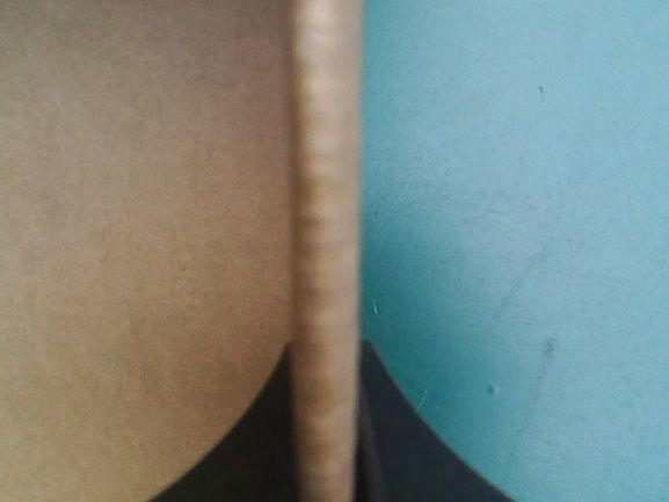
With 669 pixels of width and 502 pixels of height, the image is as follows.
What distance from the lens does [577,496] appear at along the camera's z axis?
0.30 metres

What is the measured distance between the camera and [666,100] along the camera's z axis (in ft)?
1.03

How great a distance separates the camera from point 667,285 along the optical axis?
11.96 inches

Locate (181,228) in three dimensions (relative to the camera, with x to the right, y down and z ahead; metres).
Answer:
(-0.043, -0.006, 0.160)

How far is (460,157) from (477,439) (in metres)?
0.16

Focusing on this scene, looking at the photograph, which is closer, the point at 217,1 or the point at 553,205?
the point at 217,1

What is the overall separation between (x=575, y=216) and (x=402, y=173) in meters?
0.10

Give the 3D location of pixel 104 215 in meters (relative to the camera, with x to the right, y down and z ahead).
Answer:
(-0.065, -0.010, 0.162)

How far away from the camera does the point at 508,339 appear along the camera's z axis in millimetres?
317

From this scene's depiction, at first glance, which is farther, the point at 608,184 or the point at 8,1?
the point at 608,184

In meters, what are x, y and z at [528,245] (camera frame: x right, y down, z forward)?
(0.107, -0.003, 0.320)

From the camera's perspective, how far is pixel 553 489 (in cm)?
30.3

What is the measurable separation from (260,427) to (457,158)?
273mm

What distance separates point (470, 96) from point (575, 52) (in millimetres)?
62

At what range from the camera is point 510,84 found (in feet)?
1.09

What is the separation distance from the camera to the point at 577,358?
30.8cm

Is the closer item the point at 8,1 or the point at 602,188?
the point at 8,1

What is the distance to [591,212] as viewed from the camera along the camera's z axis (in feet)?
1.03

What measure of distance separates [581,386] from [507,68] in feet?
0.59

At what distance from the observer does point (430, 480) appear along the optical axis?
73mm

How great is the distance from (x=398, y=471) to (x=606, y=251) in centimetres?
27.5
